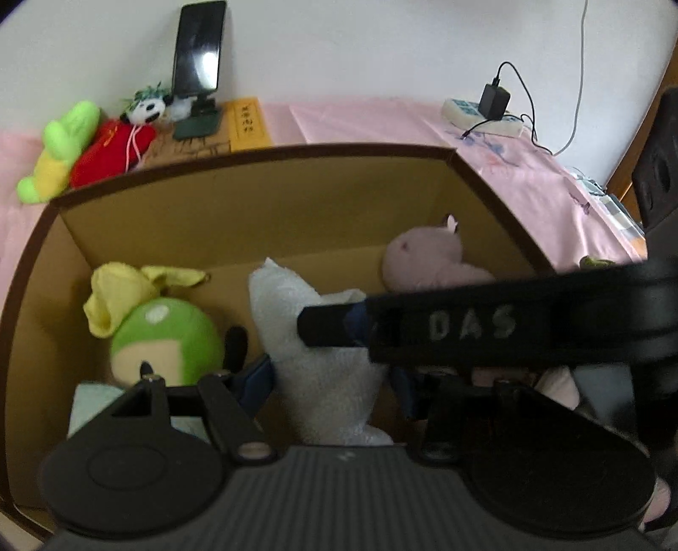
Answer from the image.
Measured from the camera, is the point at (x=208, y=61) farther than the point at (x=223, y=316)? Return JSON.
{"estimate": true}

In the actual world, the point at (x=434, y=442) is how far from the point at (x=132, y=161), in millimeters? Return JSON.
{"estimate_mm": 467}

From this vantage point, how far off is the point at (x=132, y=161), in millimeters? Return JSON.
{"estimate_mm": 337}

